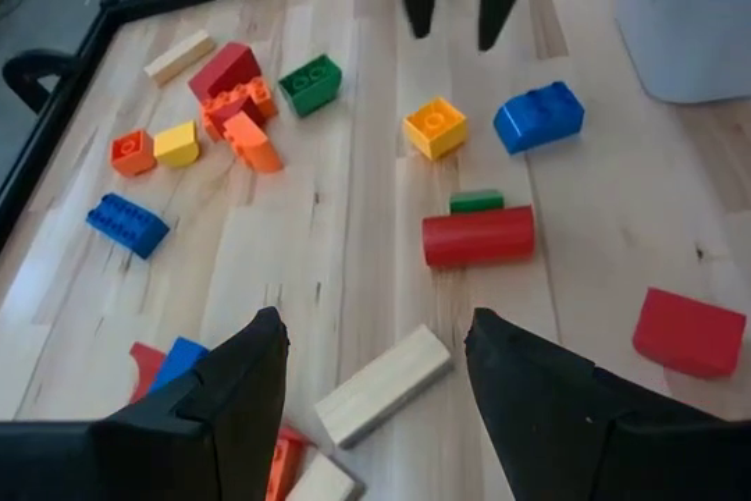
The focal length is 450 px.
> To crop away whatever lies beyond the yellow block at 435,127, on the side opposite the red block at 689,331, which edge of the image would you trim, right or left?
left
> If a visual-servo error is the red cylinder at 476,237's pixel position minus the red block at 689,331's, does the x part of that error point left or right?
left
